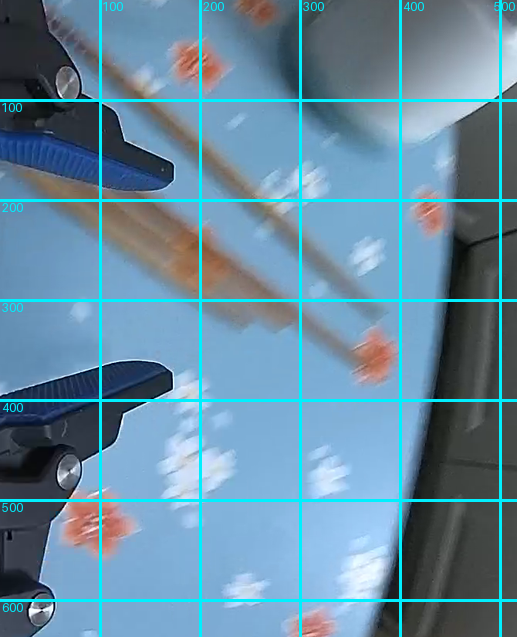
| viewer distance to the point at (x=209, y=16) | 22 centimeters |
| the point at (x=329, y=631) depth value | 21 centimeters |
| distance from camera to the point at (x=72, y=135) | 8 centimeters |
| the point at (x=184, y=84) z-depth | 21 centimeters |
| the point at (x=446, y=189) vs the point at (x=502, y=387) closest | The point at (x=446, y=189) |
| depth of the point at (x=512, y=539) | 64 centimeters |
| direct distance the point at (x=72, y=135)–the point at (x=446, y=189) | 26 centimeters |
